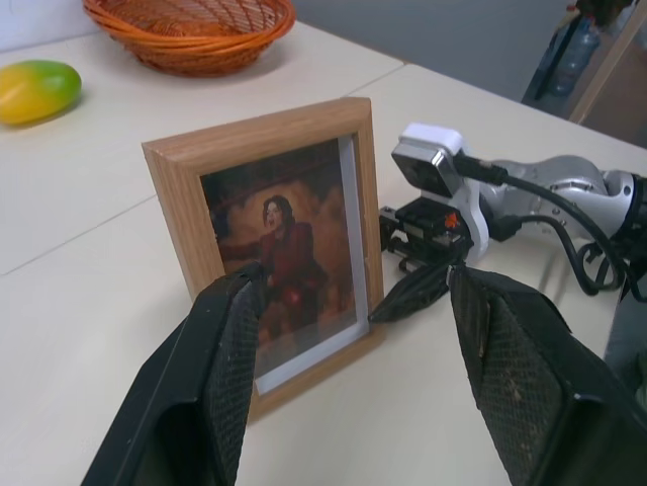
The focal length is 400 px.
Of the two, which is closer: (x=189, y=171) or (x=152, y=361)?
(x=152, y=361)

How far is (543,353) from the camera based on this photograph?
0.205 feet

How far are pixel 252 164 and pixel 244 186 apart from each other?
0.011m

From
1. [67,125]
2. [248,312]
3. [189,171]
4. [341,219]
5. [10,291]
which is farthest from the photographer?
[67,125]

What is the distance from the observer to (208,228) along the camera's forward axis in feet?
0.576

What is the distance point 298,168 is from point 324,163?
0.015m

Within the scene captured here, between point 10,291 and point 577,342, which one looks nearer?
point 577,342

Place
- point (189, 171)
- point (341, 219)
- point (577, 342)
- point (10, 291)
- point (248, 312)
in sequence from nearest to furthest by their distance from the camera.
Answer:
1. point (577, 342)
2. point (248, 312)
3. point (189, 171)
4. point (341, 219)
5. point (10, 291)

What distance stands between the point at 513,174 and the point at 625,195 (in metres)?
0.079

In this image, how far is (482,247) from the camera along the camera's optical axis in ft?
0.926

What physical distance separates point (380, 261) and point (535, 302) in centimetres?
17.6

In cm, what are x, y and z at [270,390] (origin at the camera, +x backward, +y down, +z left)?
(-23.8, 8.7, 3.2)

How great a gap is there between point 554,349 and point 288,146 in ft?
0.486

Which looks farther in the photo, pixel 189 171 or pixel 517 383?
pixel 189 171

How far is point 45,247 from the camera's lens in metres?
0.317

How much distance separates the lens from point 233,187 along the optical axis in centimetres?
17.7

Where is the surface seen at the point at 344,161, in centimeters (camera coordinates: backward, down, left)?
(-21.0, -4.4, -1.1)

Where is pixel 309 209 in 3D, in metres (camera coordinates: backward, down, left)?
(-0.209, -0.019, 0.007)

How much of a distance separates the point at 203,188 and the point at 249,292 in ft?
0.305

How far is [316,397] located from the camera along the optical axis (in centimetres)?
24.9

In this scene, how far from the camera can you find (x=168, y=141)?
16.9 centimetres

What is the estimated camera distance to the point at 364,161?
21.4 cm

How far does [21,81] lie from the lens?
15.99 inches
